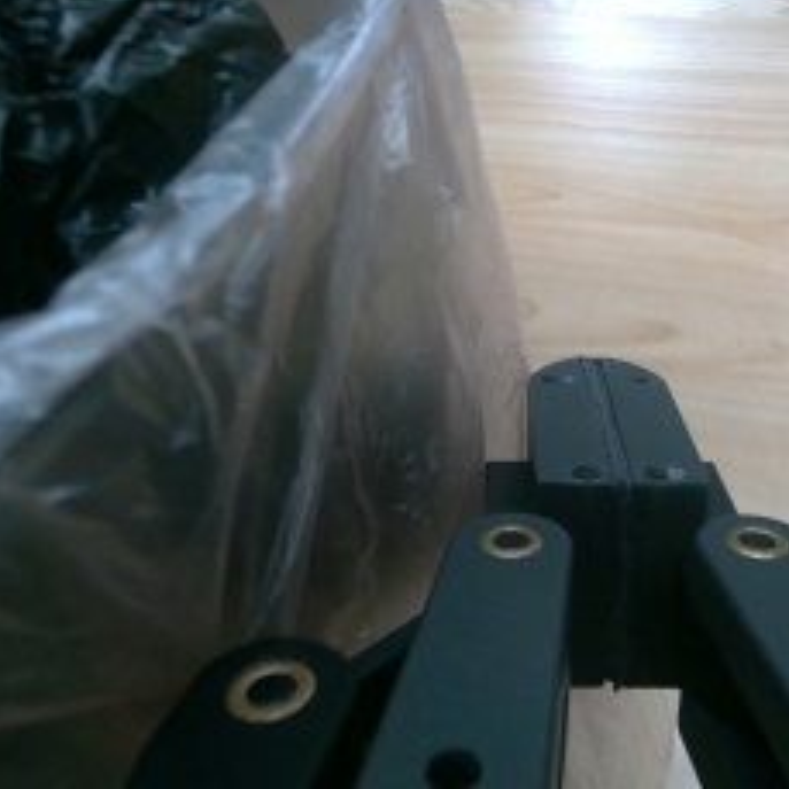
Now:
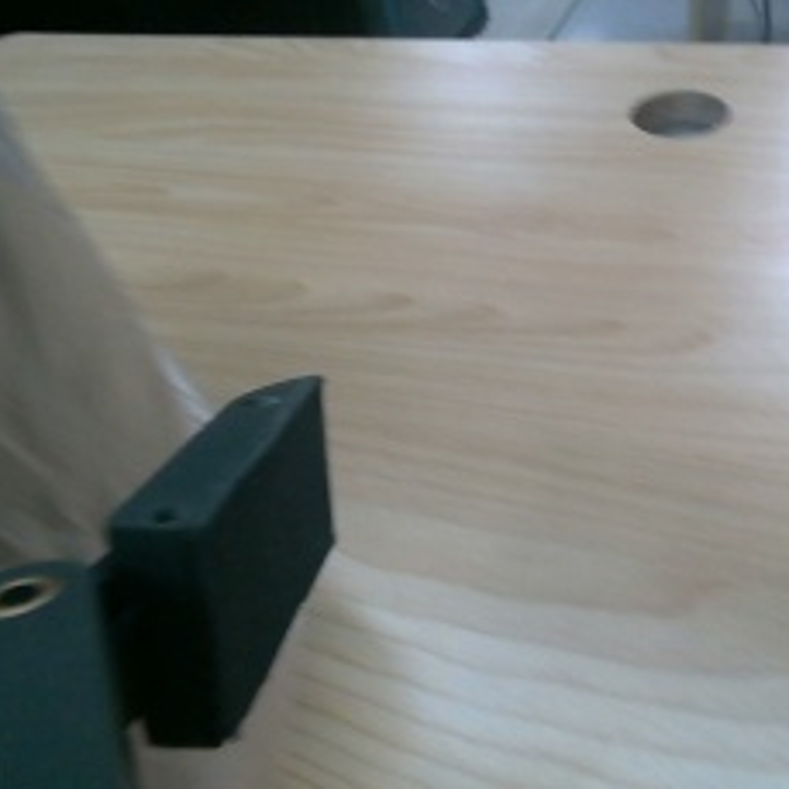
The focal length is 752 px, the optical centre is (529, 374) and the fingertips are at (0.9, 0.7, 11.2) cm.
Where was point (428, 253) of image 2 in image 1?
[689, 266]
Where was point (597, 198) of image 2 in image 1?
out of view
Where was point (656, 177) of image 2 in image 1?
out of view
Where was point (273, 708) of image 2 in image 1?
out of view
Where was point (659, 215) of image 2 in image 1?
out of view
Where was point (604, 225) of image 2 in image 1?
out of view
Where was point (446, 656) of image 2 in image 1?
out of view
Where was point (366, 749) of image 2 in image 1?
out of view
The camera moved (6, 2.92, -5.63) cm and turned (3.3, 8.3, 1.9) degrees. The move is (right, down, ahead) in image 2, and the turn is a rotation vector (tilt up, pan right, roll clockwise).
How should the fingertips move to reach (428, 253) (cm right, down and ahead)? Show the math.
Match in image 1: (689, 266)
Lens distortion: small
Corrected for the turn = (689, 266) rotated by (-3.3, -8.3, -1.9) degrees = (574, 308)
Parallax in x = 574 - 428 = 146 px
Pixels from centre = 574 - 529 = 45 px
Depth = (focal length * move right - pixels from centre * move ahead) / parallax = (752 * 6 - 45 * (-5.63)) / 146 = (4512 - (-253.35)) / 146 = 4765.35 / 146 = 32.6 cm
Right of the camera = (x - centre x) * depth / focal length = (428 - 529) * 32.6 / 752 = -4.4 cm
Down from the camera = (y - centre y) * depth / focal length = (253 - 374) * 32.6 / 752 = -5.2 cm
Offset = (right, down, depth) - fingertips = (-4.4, -5.2, 32.6) - (0.9, 0.7, 11.2) = (-5.3, -5.9, 21.4) cm
Would closing now pinch that exact spot? no
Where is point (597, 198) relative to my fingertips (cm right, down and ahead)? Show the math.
Match in image 1: out of view, so can't triangulate
Depth ~ 34.1 cm
Right of the camera = (x - centre x) * depth / focal length = (597 - 529) * 34.1 / 752 = 3.1 cm
Down from the camera = (y - centre y) * depth / focal length = (198 - 374) * 34.1 / 752 = -8.0 cm
Offset = (right, down, depth) - fingertips = (3.1, -8.0, 34.1) - (0.9, 0.7, 11.2) = (2.2, -8.7, 22.9) cm
Would closing now pinch that exact spot? no
